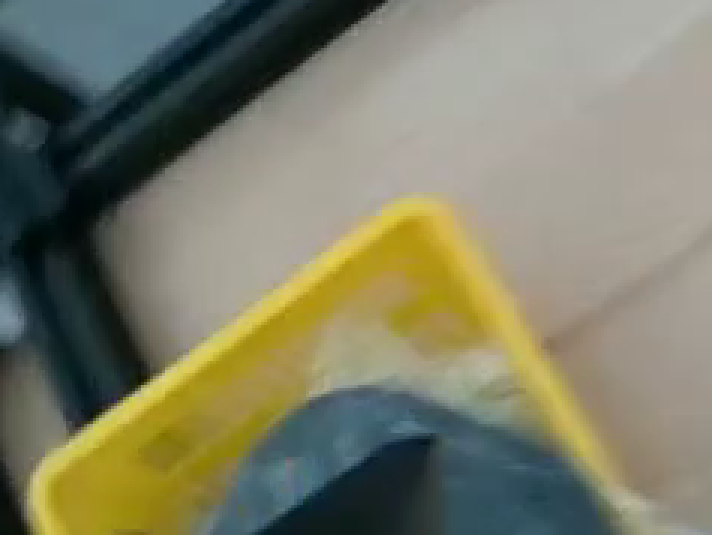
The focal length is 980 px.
Q: How far does the camera sit from pixel column 452, row 290? (in centimeters) Roughly is fine.
A: 22 centimetres.
Q: Is it pixel column 416, row 518 or pixel column 16, row 296 that's farther from the camera?
A: Pixel column 16, row 296.
Q: When you look at this photo, can you tell me which of the two, pixel column 431, row 314 or pixel column 61, row 208, is positioned farther away from the camera that took it?
A: Pixel column 61, row 208.
Q: Kindly provide the distance between pixel column 452, row 290 and pixel column 431, row 314. (in centimeters) Roughly is fine.
A: 1 centimetre.
Q: Is the distance from the camera to pixel column 542, row 413 smaller than the distance from the camera to pixel column 377, row 476?
A: No.
Q: Estimate the true distance between pixel column 416, row 518 and pixel column 61, row 208. (in centimeters) Roughly is fine.
A: 23 centimetres.
